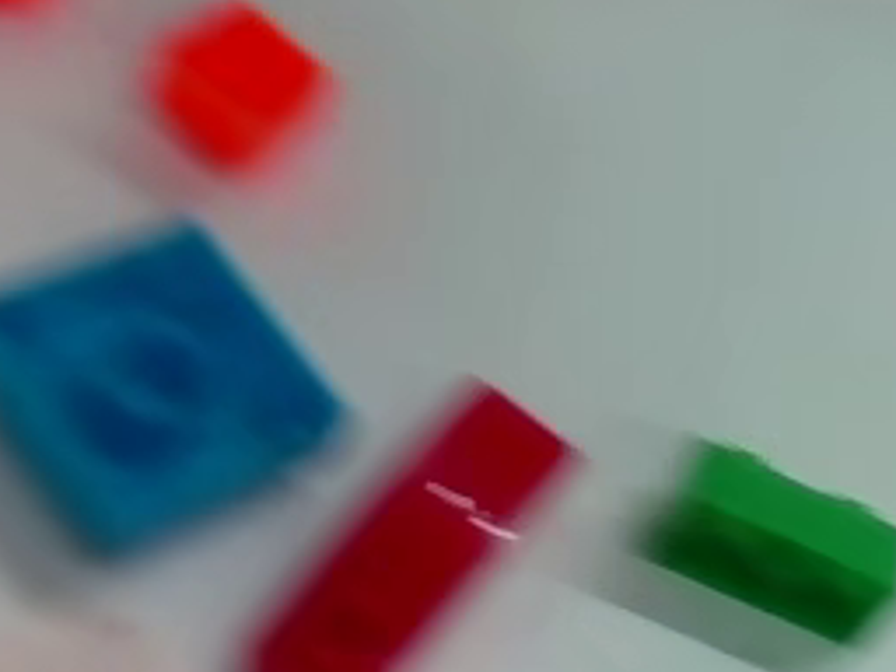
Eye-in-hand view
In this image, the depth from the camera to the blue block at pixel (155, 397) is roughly 9.6in.
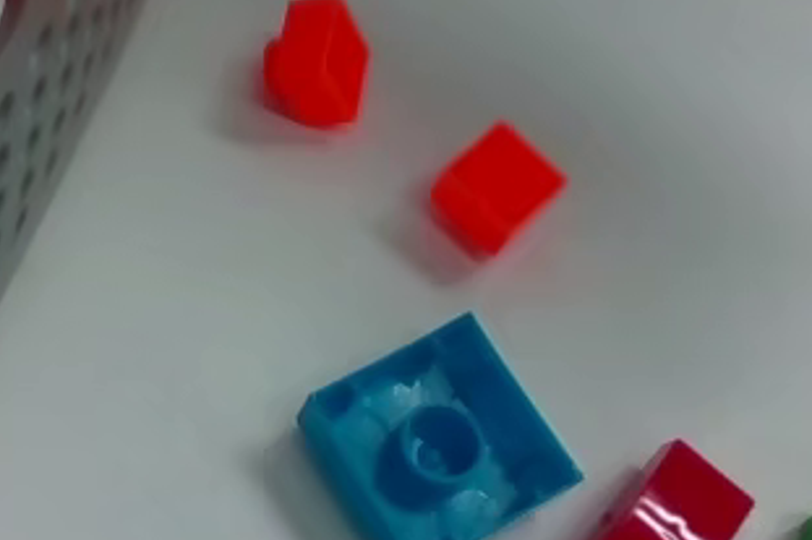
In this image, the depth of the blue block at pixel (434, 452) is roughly 9.7in.
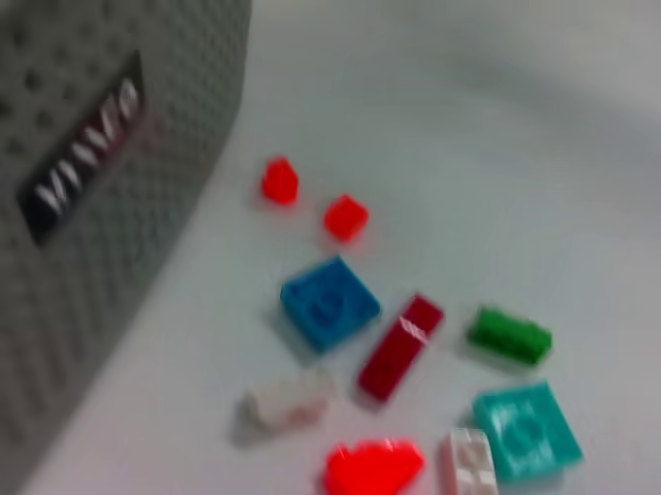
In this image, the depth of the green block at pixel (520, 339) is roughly 10.4in.
